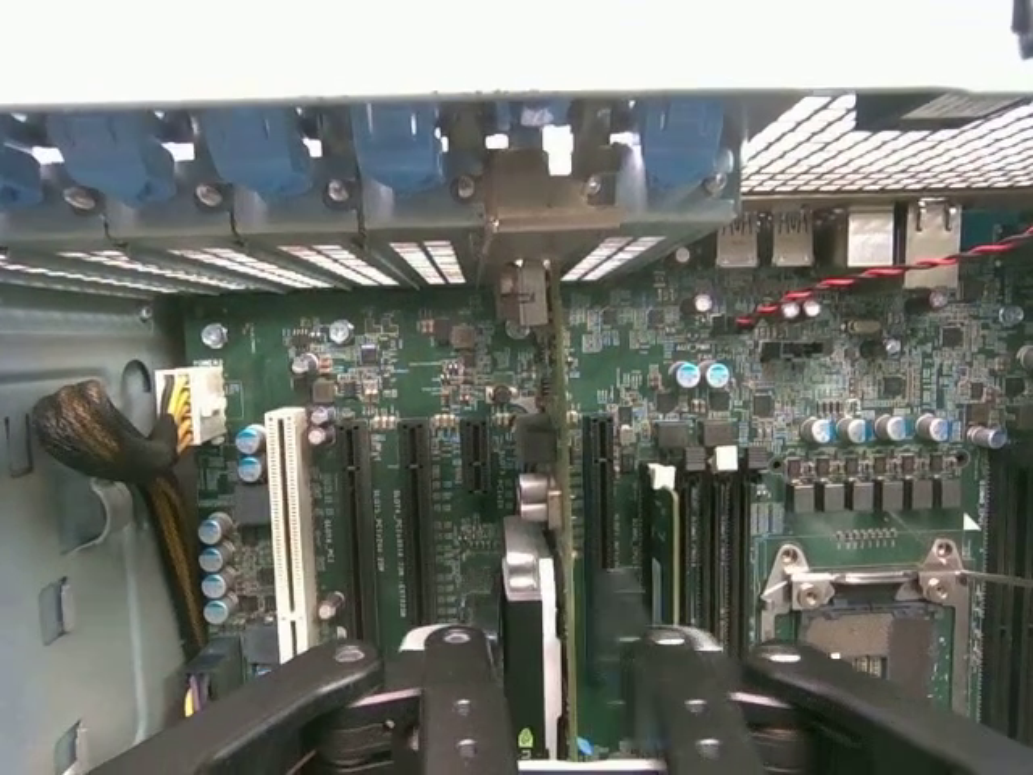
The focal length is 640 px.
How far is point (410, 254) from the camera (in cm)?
13.1
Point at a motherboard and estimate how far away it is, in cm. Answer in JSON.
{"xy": [772, 475], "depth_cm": 21.9}
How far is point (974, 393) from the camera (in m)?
0.219
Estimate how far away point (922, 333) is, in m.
0.217
